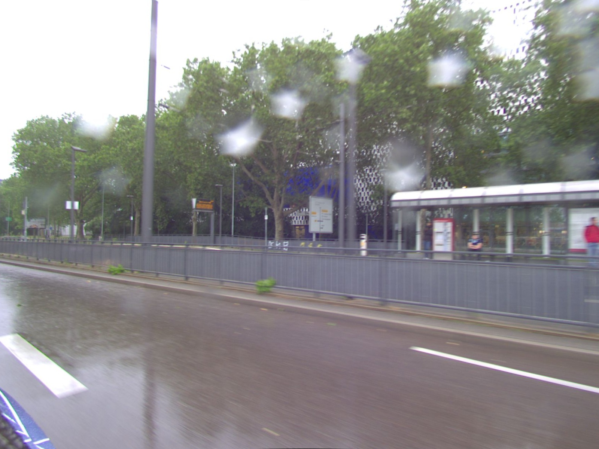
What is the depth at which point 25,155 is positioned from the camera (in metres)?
60.4

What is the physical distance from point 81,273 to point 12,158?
205 feet

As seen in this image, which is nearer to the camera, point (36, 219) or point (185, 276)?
point (185, 276)

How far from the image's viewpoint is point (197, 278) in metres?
9.70

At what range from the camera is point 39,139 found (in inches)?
2540

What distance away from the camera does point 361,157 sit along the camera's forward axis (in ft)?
170

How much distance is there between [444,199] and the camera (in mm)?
16338

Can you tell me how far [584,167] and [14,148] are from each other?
7364 centimetres

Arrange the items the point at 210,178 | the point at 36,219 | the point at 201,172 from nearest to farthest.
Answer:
the point at 201,172
the point at 210,178
the point at 36,219

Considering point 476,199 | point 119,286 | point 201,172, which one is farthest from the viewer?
point 201,172

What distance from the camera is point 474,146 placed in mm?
34106

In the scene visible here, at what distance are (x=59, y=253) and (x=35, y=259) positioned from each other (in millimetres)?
3543

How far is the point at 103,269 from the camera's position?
500 inches

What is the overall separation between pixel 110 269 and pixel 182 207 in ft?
177

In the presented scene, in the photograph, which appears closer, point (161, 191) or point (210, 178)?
point (210, 178)

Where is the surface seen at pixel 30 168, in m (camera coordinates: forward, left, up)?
(65.51, 46.36, 9.33)

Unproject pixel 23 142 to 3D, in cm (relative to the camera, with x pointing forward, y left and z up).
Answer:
(6469, 4715, 1366)

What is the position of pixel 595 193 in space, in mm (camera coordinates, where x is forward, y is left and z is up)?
(13011, -10492, 1068)

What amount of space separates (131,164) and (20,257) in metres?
27.4

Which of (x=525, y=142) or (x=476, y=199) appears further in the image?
(x=525, y=142)

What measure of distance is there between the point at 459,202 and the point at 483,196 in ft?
3.25

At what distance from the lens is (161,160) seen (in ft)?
142

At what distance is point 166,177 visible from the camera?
49.3 meters
